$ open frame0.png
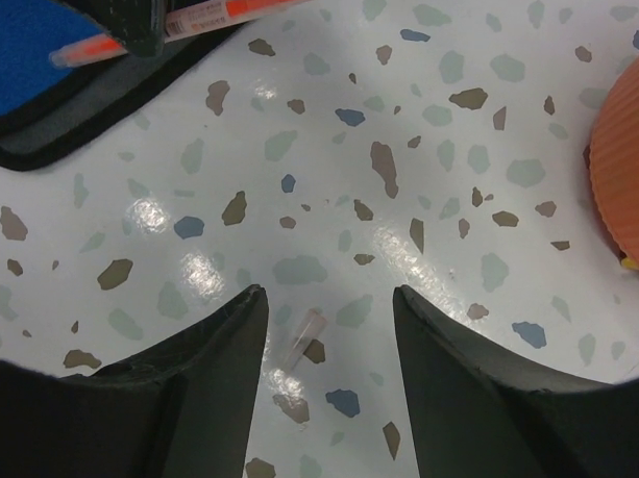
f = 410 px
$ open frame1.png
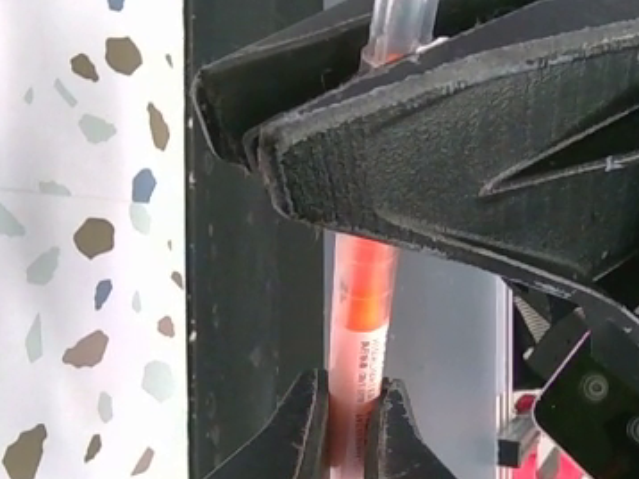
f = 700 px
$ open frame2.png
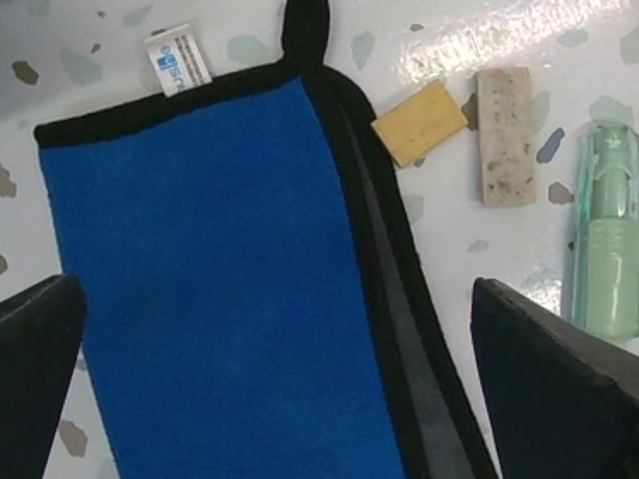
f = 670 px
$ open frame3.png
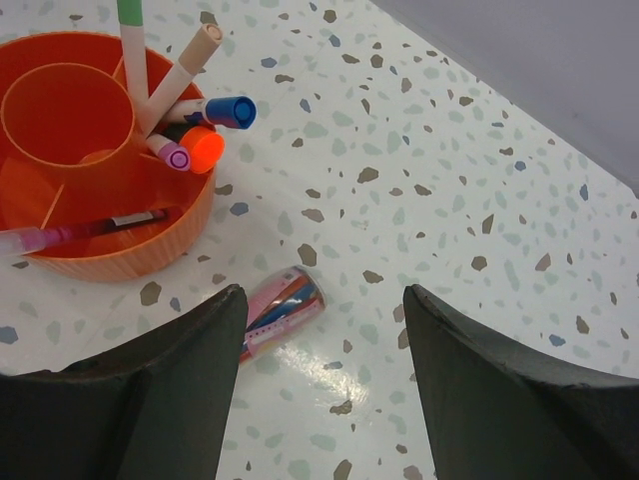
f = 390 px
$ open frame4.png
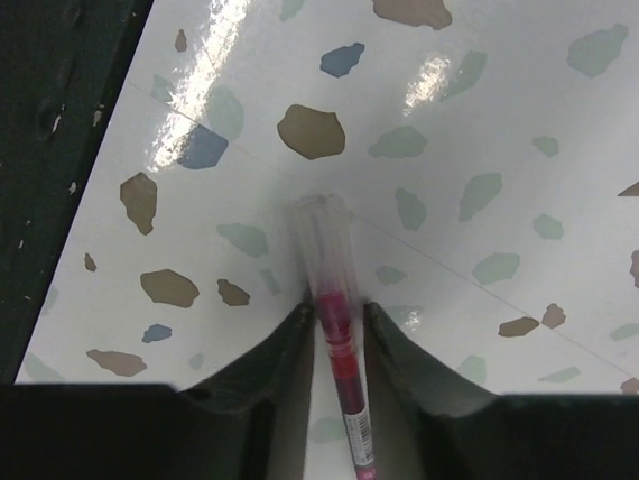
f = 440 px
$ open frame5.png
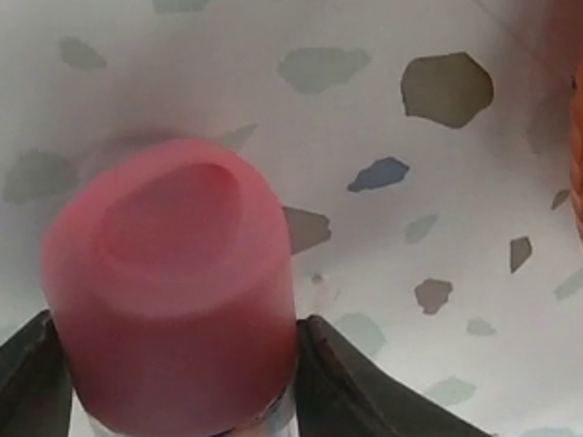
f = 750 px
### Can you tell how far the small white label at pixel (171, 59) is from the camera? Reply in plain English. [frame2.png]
27.2 cm or so.

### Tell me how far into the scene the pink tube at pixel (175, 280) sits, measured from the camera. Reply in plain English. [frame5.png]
It's about 11.1 cm away.

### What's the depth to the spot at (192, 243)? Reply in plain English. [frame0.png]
Somewhere near 21.7 cm.

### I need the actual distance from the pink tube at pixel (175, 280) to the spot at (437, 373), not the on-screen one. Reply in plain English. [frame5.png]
They're about 10.1 cm apart.

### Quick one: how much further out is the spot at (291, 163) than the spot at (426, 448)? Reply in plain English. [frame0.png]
I'd say 12.0 cm.

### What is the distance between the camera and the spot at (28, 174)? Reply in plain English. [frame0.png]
Roughly 22.3 cm from the viewpoint.

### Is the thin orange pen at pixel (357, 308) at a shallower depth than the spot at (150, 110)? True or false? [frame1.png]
true

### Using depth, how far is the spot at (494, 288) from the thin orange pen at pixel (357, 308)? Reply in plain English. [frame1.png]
Roughly 66.0 cm.

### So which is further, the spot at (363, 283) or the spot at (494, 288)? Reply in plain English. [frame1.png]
The spot at (494, 288) is the more distant one.

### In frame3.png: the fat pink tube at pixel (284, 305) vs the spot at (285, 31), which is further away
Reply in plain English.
The spot at (285, 31) is farther.

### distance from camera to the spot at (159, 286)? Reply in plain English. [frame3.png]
Looks like 30.5 cm.

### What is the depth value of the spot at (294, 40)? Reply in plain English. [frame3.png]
Looks like 40.2 cm.

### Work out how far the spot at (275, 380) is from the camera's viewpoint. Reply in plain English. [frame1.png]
Looks like 35.5 cm.

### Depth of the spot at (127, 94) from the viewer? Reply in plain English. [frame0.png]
Close to 22.2 cm.

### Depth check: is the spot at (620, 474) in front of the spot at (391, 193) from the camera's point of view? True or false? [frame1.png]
false

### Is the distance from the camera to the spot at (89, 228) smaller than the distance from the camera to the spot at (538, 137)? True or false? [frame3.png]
true

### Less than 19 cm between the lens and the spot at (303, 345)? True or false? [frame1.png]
false

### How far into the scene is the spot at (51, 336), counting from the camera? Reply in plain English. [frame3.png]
27.6 cm or so.

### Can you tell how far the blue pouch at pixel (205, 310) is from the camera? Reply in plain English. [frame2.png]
28.4 cm from the camera.

